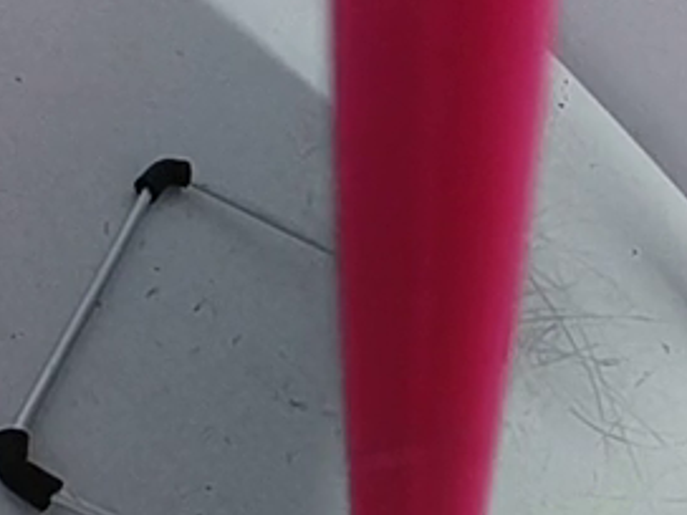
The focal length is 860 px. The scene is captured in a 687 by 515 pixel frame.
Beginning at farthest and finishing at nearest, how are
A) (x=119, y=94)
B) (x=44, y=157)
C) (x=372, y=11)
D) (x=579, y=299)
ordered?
(x=579, y=299)
(x=119, y=94)
(x=44, y=157)
(x=372, y=11)

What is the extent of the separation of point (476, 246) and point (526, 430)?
364mm

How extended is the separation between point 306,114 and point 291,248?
3.83 inches

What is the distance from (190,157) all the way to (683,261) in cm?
40.3

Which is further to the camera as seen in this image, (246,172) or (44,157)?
(246,172)

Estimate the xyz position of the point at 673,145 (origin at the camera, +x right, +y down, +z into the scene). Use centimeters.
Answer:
(28.4, -10.0, 70.3)

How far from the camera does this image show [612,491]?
393 mm

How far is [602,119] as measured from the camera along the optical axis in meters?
0.680

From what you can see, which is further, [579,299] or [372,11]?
[579,299]

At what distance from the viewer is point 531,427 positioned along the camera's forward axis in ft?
1.271

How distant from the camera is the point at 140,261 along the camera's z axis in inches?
12.38

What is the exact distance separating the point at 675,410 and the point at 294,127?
27.3 centimetres

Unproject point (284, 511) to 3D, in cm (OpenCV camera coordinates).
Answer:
(-2.1, 8.6, 28.4)

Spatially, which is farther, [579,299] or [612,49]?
[612,49]

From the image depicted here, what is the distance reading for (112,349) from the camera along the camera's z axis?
11.20 inches

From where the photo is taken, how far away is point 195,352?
0.305 meters

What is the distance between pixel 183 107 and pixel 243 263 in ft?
0.284

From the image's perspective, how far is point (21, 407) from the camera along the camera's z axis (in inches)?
9.88

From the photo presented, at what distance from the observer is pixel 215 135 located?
0.385 m

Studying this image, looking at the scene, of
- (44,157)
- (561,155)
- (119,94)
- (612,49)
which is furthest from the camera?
(612,49)

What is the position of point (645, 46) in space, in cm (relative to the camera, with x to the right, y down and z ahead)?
(25.3, -18.1, 68.2)

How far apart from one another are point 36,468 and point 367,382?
22.3 centimetres

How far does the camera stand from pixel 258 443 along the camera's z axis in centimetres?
29.5
